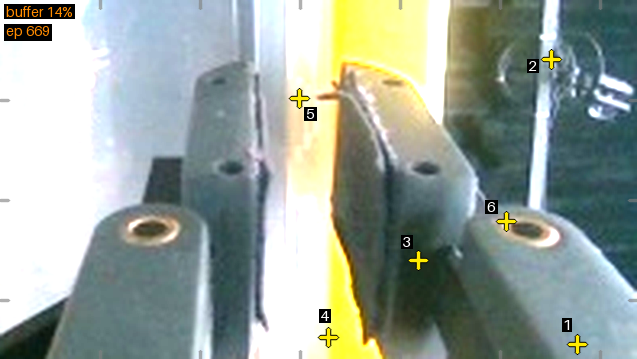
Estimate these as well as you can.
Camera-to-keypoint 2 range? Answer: 217.2 cm.
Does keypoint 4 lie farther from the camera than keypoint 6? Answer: Yes.
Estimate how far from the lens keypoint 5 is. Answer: 9.5 cm.
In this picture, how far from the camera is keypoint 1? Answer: 5.8 cm.
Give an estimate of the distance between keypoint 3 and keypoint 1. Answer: 2.2 cm.
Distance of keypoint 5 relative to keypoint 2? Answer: 221.8 cm.
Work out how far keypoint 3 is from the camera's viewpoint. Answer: 7.7 cm.
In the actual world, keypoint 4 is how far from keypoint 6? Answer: 4.1 cm.
